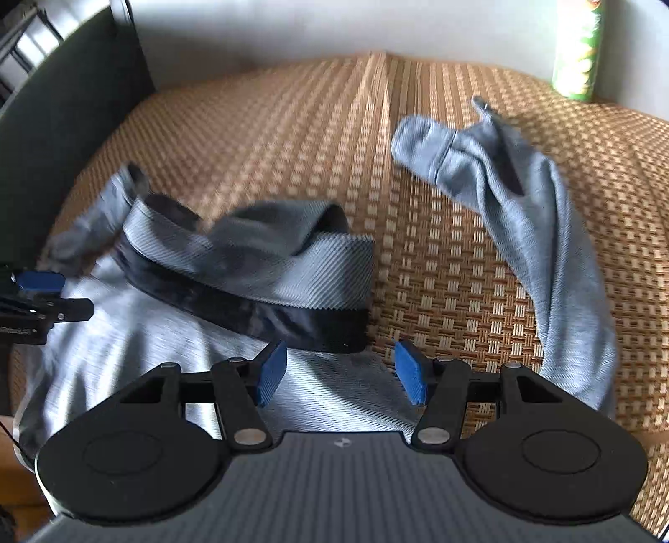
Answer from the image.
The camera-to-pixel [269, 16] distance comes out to 37.4 centimetres.
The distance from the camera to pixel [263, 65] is 45.3 centimetres.
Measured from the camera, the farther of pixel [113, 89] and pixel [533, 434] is pixel [113, 89].
